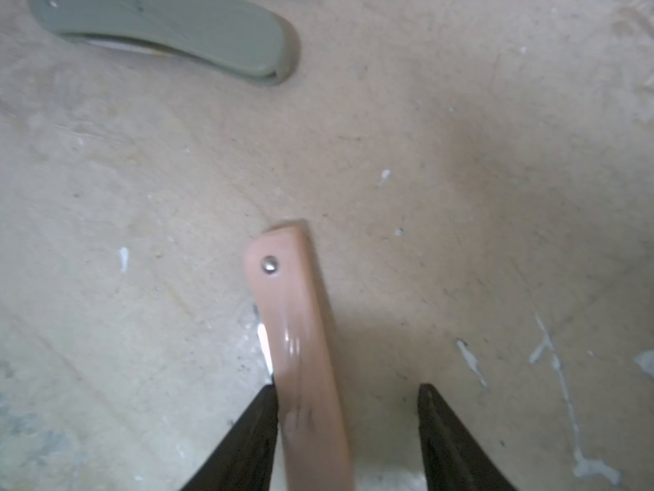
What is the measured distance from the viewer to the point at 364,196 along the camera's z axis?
0.10 meters

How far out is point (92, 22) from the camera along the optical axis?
10.5 cm

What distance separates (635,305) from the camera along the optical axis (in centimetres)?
8.7

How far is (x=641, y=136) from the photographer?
3.45 inches

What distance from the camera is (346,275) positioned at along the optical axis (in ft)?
0.33

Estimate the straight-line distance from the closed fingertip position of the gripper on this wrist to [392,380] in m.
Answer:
0.02

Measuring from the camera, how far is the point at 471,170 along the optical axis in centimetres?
9.5

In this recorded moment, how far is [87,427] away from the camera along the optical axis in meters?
0.11

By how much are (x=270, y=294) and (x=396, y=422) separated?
0.203 feet

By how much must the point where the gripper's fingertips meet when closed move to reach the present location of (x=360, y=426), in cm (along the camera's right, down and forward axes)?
(0.5, 1.0, 0.4)

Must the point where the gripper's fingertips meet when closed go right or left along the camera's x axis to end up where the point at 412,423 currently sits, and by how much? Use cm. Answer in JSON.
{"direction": "right", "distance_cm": 2.3}

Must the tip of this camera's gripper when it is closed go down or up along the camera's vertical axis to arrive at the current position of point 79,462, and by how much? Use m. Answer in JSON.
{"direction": "down", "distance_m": 0.027}

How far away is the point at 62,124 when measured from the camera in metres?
0.12

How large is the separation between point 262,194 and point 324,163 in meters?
0.03

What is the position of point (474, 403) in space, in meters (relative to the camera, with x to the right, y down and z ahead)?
(0.052, 0.052, 0.094)

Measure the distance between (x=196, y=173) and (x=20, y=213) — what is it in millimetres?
73

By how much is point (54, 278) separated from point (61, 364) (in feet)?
0.10

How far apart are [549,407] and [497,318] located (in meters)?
0.03

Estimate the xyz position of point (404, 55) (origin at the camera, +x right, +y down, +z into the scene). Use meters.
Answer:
(0.029, -0.065, 0.099)

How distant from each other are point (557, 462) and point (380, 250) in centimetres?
9.2

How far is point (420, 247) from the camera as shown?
0.10 meters

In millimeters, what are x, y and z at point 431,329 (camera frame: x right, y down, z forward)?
(38, 28, 96)
